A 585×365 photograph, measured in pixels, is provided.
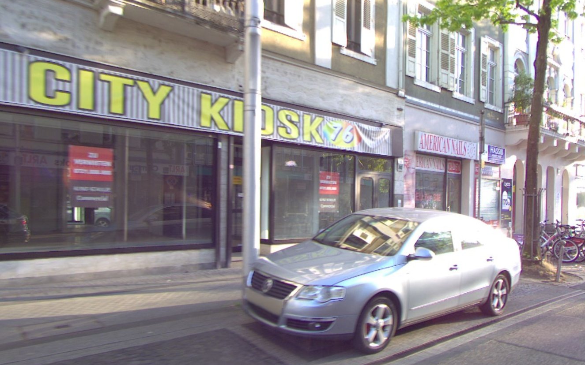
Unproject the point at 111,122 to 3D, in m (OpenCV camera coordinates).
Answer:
(-3.06, -0.98, 7.46)

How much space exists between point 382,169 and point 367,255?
8.54 metres

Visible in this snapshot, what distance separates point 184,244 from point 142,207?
5.90 metres

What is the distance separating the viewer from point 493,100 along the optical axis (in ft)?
59.0

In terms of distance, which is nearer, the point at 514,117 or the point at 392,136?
the point at 392,136

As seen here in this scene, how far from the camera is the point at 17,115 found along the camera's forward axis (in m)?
7.34

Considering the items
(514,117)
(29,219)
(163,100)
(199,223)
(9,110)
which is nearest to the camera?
(9,110)

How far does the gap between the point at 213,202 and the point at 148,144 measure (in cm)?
605

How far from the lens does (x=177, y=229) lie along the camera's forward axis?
14778 millimetres

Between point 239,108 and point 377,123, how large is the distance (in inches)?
178

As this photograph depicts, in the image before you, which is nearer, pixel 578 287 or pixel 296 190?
pixel 578 287

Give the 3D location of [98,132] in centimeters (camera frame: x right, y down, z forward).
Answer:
(-329, -82, 746)

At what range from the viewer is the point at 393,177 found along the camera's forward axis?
1275 centimetres

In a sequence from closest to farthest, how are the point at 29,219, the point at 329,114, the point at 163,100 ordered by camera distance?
the point at 163,100 < the point at 329,114 < the point at 29,219

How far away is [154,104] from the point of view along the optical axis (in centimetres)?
794

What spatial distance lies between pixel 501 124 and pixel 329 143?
10.0 m

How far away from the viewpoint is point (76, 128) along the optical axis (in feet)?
27.8

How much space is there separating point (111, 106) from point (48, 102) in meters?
0.95

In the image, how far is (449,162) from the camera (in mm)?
15602

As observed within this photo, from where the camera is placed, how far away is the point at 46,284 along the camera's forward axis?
22.0 feet

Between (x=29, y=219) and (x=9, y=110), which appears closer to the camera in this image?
(x=9, y=110)

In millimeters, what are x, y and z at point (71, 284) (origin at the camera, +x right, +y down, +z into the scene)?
(-3473, 1554, 6805)

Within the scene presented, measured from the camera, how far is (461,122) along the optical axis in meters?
15.6
